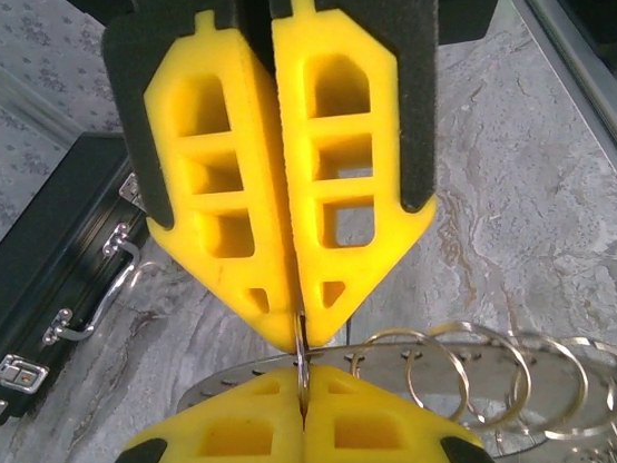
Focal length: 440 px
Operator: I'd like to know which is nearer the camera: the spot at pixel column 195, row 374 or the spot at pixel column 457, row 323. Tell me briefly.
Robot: The spot at pixel column 457, row 323 is closer.
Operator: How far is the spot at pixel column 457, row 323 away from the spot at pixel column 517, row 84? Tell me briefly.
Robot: Estimated: 16.7 centimetres.
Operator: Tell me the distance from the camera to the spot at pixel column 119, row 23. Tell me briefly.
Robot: About 7.3 centimetres.
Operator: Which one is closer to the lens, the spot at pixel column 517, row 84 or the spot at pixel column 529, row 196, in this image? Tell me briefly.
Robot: That would be the spot at pixel column 529, row 196.
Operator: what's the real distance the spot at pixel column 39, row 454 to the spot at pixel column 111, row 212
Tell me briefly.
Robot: Close to 21.8 centimetres.
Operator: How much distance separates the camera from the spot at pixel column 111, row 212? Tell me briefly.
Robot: Roughly 40.8 centimetres.
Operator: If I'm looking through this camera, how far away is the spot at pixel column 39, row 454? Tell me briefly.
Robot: 36.1 centimetres from the camera.
